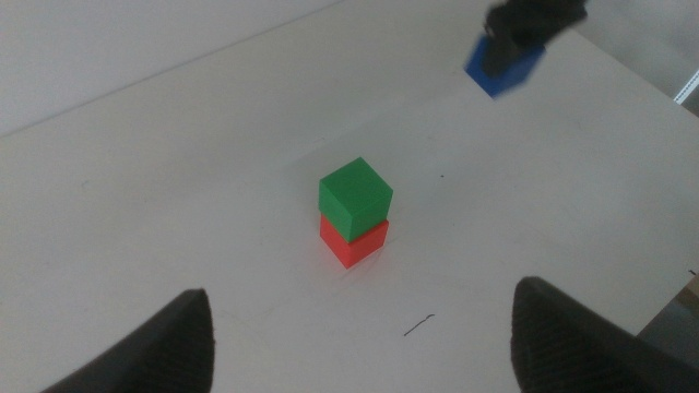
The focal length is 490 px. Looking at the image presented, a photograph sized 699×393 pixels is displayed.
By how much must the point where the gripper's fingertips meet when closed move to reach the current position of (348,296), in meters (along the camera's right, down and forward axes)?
(-0.010, 0.072, 0.392)

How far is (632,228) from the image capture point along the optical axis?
57.1 centimetres

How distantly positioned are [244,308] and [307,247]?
0.093 metres

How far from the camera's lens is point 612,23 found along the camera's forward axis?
0.867 meters

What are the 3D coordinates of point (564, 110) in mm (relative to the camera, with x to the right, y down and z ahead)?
(285, -120, 677)

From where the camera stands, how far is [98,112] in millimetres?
636

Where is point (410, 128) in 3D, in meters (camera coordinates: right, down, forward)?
(0.073, -0.093, 0.650)

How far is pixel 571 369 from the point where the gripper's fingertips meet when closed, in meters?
0.046

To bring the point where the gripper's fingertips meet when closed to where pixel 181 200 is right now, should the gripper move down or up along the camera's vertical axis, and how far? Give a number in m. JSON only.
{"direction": "up", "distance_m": 0.027}

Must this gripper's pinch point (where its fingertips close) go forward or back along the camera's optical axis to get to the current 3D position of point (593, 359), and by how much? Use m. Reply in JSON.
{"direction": "back", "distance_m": 0.035}

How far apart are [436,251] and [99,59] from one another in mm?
453

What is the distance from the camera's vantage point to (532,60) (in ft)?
1.469

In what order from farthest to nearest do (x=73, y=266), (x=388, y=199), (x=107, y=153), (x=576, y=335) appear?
(x=107, y=153) > (x=73, y=266) > (x=388, y=199) > (x=576, y=335)

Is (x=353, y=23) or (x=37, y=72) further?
(x=353, y=23)

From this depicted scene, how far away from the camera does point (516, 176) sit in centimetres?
60.8

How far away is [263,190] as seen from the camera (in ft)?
1.913

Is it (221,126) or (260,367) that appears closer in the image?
(260,367)

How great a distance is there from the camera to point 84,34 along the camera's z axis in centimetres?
55.5

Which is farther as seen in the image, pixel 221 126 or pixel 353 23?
pixel 353 23

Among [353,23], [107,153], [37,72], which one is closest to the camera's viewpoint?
[37,72]

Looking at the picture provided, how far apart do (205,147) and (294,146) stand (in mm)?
109

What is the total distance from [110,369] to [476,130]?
0.615 meters

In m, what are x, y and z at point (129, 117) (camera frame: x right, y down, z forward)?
(-0.288, -0.105, 0.636)

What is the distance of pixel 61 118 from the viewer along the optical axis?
62.7cm

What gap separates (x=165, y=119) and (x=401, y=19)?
392 millimetres

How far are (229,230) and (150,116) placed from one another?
0.209m

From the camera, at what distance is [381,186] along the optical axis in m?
0.455
